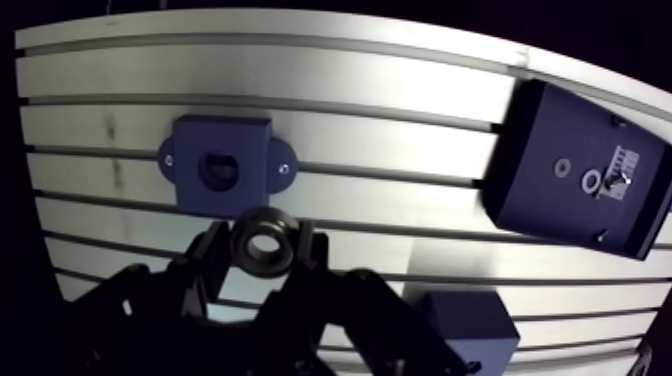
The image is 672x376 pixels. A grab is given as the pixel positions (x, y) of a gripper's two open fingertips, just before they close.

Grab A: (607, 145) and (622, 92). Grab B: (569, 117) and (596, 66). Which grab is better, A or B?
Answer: A

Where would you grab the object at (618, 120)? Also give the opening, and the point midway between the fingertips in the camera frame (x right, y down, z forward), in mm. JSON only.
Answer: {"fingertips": [[616, 136], [626, 106]], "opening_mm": 30, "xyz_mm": [262, -69, 270]}

